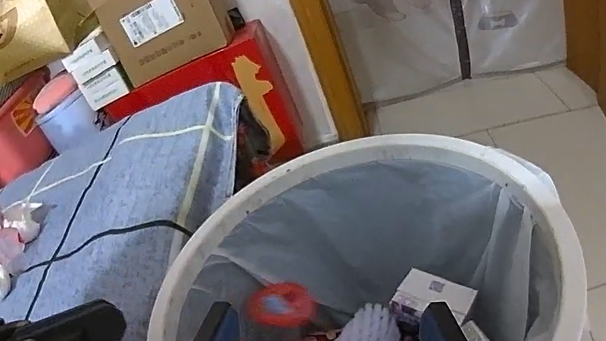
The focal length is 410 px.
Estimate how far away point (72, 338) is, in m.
0.14
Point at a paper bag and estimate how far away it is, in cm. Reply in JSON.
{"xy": [17, 16], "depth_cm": 62.7}
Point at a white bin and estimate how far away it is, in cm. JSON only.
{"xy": [569, 242], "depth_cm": 17.2}
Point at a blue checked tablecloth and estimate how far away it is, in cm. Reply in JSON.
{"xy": [144, 189], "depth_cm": 35.0}
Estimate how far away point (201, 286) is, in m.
0.26
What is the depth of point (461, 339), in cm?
9.6
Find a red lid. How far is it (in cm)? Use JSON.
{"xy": [280, 306], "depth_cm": 27.8}
